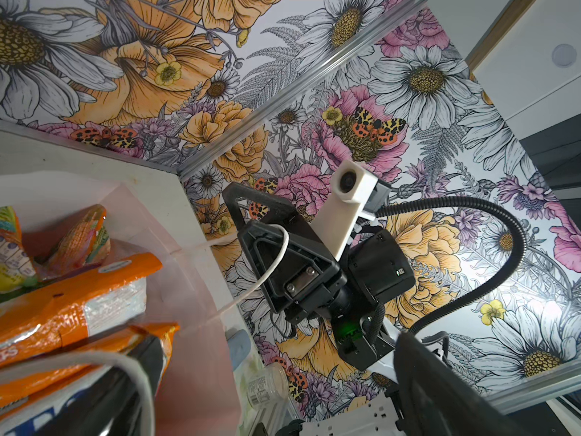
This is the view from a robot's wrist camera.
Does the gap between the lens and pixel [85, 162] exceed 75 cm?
no
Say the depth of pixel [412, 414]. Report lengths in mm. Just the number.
89
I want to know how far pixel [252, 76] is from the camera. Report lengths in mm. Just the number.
672
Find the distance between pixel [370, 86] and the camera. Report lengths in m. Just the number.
0.782
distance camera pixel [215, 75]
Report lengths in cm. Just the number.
59.6
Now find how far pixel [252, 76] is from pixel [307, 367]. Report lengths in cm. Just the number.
85.9
